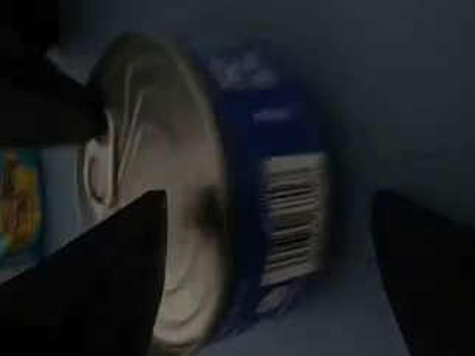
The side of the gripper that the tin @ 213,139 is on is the left.
